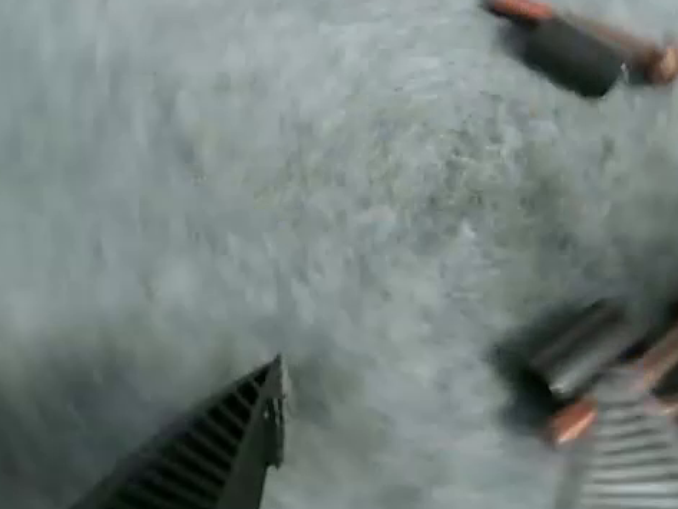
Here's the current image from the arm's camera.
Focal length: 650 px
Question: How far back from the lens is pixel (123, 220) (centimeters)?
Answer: 18.9

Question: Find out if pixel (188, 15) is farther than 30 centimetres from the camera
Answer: No.

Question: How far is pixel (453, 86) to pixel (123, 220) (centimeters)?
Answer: 12.0

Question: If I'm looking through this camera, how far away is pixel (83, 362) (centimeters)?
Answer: 17.1

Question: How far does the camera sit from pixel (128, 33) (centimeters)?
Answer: 21.8

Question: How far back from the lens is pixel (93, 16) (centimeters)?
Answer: 21.9

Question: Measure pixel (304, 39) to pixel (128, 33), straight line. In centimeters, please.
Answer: 5.9

